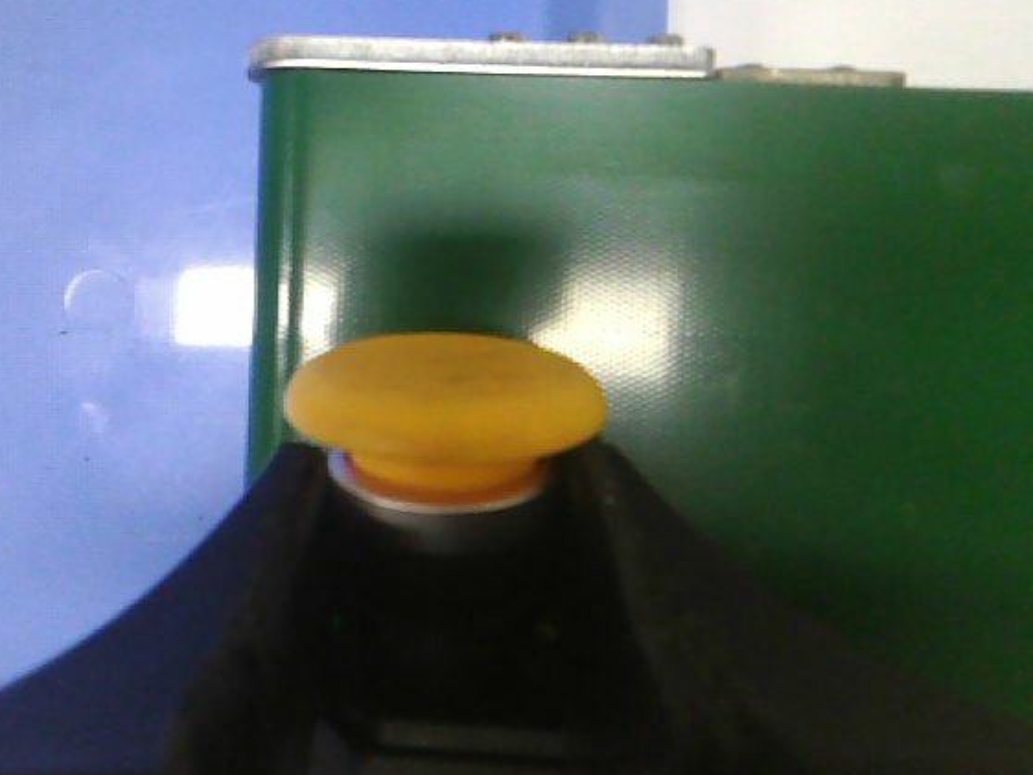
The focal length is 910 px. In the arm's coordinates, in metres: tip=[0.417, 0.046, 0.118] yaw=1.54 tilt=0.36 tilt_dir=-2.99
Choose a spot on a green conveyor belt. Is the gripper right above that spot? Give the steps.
Green conveyor belt: at (739, 361)
Going straight down, the gripper lands at: (441, 561)
Gap right in the picture: about 0.046 m
Gap up in the picture: about 0.025 m
Picture right, in the arm's axes = (cos(yaw), sin(yaw)) = (cos(1.54), sin(1.54)) = (0.031, 1.000)
Picture up, in the arm's axes = (-sin(yaw), cos(yaw)) = (-1.000, 0.031)
Move = gap right * picture right + gap up * picture up = 0.046 * (0.031, 1.000) + 0.025 * (-1.000, 0.031) = (-0.024, 0.047) m
Target = tip + move = (0.417, 0.046) + (-0.024, 0.047) = (0.393, 0.093) m
Distance to move = sqrt((-0.024)^2 + 0.047^2) = 0.053 m
Lined up (within 0.02 m)? 0.053 >= 0.02, so no
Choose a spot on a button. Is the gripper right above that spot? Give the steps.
Button: at (444, 402)
Going straight down, the gripper lands at: (441, 561)
Gap right in the picture: about 0.000 m
Gap up in the picture: about 0.021 m
Picture right, in the arm's axes = (cos(yaw), sin(yaw)) = (cos(1.54), sin(1.54)) = (0.031, 1.000)
Picture up, in the arm's axes = (-sin(yaw), cos(yaw)) = (-1.000, 0.031)
Move = gap right * picture right + gap up * picture up = 0.000 * (0.031, 1.000) + 0.021 * (-1.000, 0.031) = (-0.021, 0.001) m
Target = tip + move = (0.417, 0.046) + (-0.021, 0.001) = (0.396, 0.047) m
Distance to move = sqrt((-0.021)^2 + 0.001^2) = 0.021 m
Lined up (within 0.02 m)? 0.021 >= 0.02, so no
